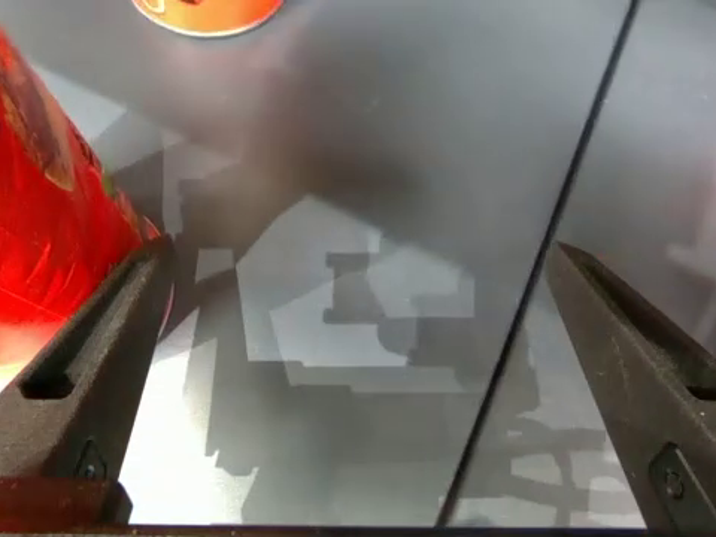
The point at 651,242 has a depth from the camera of 0.190 meters.
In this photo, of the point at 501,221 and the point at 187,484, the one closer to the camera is the point at 187,484.
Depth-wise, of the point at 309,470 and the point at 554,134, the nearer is the point at 309,470.
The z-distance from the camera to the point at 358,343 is 0.168 meters.
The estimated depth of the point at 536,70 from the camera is 0.201 meters.
